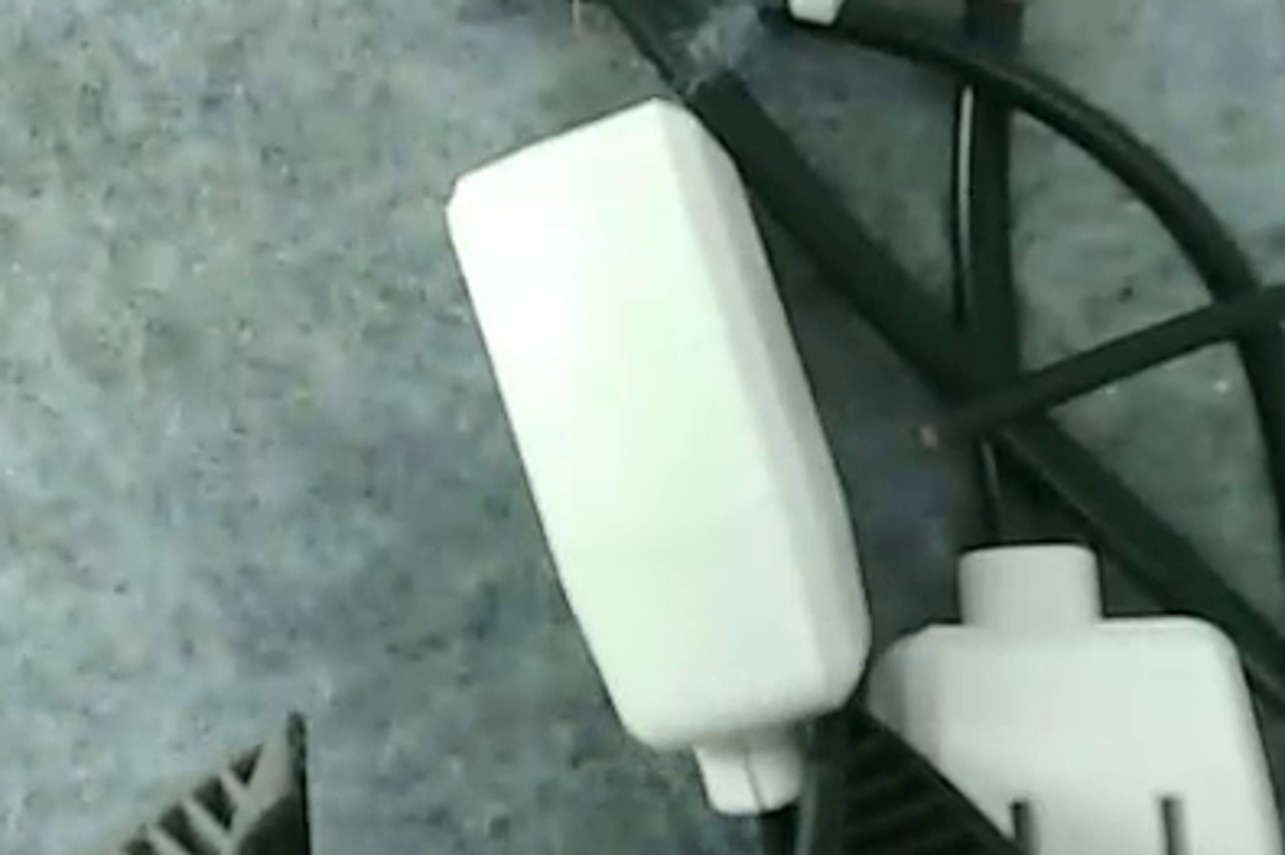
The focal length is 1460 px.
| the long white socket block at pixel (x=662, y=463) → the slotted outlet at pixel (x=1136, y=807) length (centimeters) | 4.9 |
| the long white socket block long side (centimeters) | 5.8 |
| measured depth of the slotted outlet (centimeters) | 12.0 |
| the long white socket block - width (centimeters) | 2.3 |
